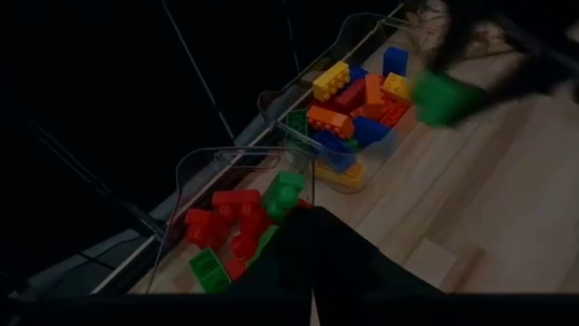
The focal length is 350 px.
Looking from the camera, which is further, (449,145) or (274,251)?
(449,145)

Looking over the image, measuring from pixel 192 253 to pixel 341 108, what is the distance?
0.998ft

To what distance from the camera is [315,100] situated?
1.823ft

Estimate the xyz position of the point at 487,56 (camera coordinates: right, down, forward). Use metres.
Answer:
(0.339, -0.183, 0.604)

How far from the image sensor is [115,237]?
151.7 centimetres

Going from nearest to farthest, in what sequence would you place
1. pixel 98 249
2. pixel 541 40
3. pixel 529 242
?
pixel 541 40 < pixel 529 242 < pixel 98 249

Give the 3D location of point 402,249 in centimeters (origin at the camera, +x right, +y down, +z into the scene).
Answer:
(13.8, 10.5, 42.8)

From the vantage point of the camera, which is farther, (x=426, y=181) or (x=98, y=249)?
(x=98, y=249)

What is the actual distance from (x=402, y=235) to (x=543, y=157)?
22.5 centimetres

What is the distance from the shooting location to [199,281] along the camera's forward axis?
402 millimetres

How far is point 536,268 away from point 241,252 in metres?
0.335

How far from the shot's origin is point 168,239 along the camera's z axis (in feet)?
1.524

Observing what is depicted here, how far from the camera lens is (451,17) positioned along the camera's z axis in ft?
0.901

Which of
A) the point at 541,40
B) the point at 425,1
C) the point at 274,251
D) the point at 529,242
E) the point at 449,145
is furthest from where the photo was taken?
the point at 425,1

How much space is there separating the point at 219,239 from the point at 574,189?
1.478 ft

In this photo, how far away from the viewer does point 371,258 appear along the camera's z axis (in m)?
0.071

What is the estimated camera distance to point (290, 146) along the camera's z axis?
20.03 inches

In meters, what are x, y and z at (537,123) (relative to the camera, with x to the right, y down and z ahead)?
(0.358, -0.057, 0.509)

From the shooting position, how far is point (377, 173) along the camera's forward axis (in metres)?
0.500

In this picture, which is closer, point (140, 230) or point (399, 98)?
point (399, 98)

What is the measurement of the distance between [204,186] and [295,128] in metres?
0.157

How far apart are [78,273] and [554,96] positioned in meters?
1.735

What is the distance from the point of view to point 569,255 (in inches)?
15.48
